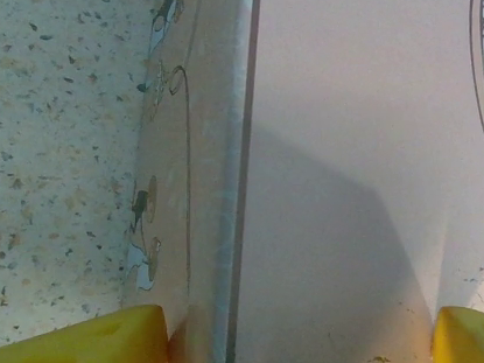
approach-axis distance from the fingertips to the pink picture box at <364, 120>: 2.0 cm
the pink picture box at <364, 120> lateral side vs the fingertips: Right
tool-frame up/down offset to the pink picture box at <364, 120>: Up: 3.9 cm
